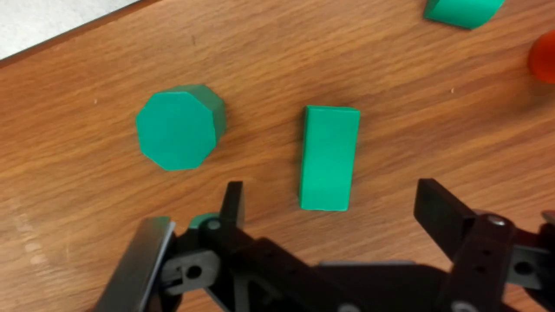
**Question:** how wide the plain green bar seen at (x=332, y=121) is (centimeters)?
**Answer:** 3.0 cm

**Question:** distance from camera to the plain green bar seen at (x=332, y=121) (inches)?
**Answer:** 7.1 in

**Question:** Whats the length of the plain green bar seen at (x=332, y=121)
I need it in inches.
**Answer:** 2.5 in

